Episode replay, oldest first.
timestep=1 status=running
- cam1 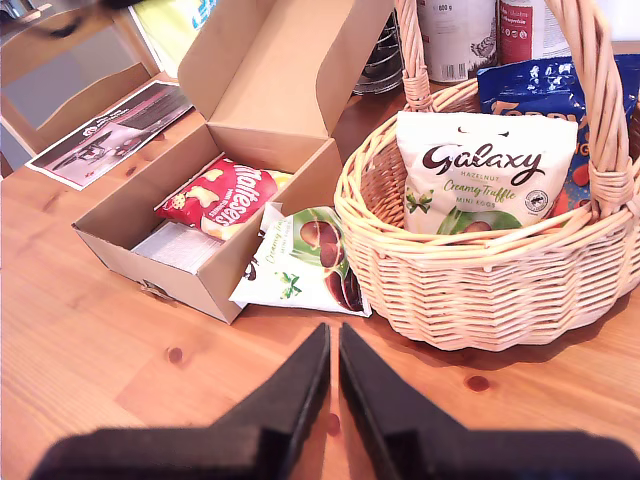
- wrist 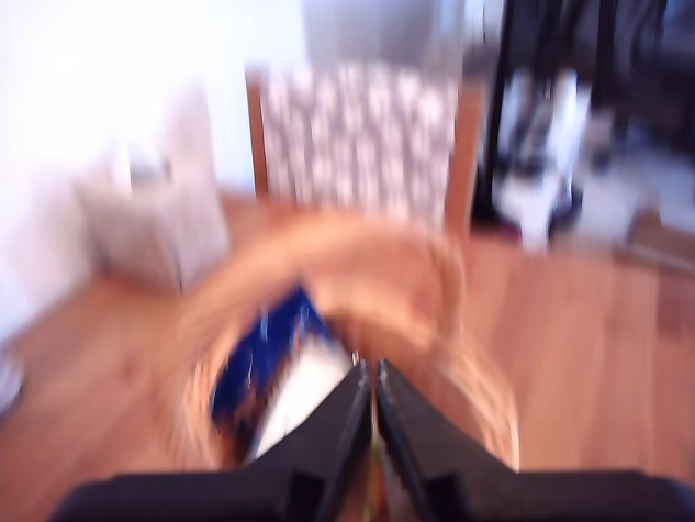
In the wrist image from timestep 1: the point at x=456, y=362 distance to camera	12.2 in
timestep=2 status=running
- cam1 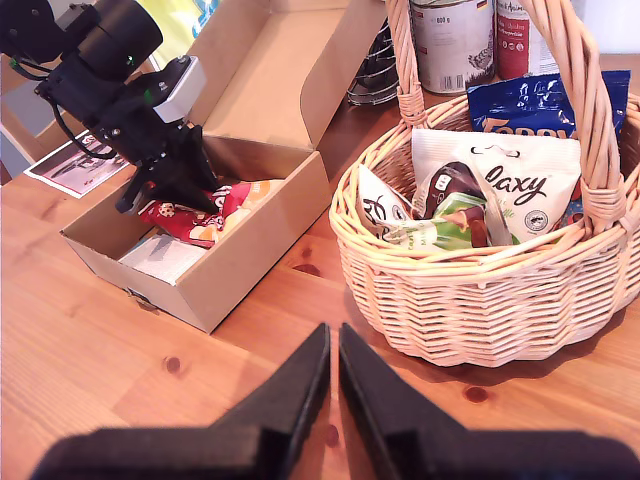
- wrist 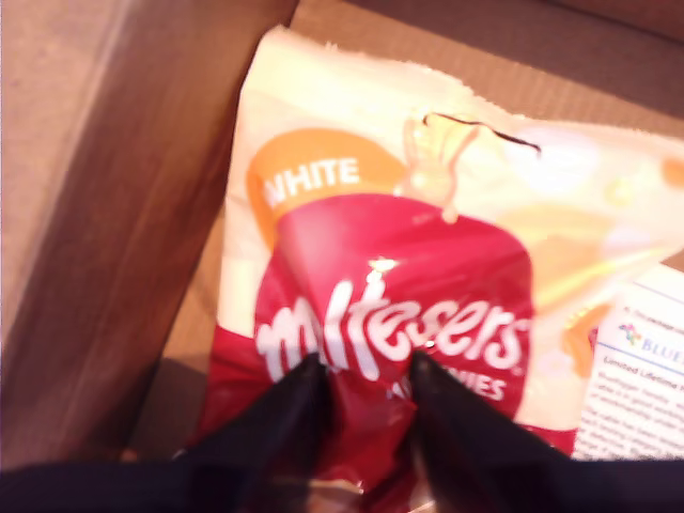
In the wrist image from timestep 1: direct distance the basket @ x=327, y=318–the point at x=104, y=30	17.0 in
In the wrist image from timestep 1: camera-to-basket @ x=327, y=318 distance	14.0 in
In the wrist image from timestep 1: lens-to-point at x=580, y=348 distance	18.4 in
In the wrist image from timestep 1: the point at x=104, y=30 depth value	21.8 in
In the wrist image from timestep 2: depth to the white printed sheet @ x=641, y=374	5.2 in
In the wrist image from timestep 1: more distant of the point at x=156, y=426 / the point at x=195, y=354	The point at x=195, y=354
